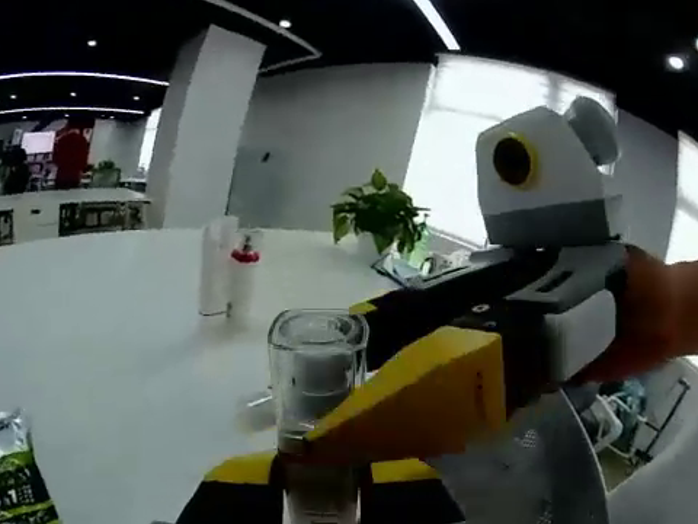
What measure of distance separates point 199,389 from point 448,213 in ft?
7.682

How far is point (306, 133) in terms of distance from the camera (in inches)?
118.10

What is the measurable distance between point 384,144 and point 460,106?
0.770 m

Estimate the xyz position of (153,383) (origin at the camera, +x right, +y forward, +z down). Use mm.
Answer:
(-228, 285, 136)

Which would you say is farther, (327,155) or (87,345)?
(327,155)

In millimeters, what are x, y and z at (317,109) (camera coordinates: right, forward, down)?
(-283, 2926, -1600)

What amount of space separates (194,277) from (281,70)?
3502 millimetres

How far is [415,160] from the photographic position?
249.8 centimetres

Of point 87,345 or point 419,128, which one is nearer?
point 87,345

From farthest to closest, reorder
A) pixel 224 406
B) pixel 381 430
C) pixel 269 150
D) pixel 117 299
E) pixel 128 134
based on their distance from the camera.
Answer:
pixel 128 134 → pixel 269 150 → pixel 117 299 → pixel 224 406 → pixel 381 430

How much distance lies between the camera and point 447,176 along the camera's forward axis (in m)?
2.360

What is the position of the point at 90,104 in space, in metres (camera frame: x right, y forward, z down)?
(-4.351, 3.453, -3.096)

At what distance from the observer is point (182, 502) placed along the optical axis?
162 millimetres

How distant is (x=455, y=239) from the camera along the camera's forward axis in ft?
7.645

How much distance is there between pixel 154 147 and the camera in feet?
8.605

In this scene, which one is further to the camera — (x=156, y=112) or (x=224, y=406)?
(x=156, y=112)

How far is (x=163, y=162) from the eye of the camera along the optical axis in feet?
8.151

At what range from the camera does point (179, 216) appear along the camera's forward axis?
2.588m

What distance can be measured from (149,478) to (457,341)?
27.3cm

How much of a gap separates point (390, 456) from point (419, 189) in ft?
8.460

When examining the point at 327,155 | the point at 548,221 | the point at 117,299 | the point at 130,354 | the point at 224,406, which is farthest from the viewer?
the point at 327,155

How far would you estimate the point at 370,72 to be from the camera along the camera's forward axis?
262.9 centimetres

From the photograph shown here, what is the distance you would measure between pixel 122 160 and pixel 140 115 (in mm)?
887
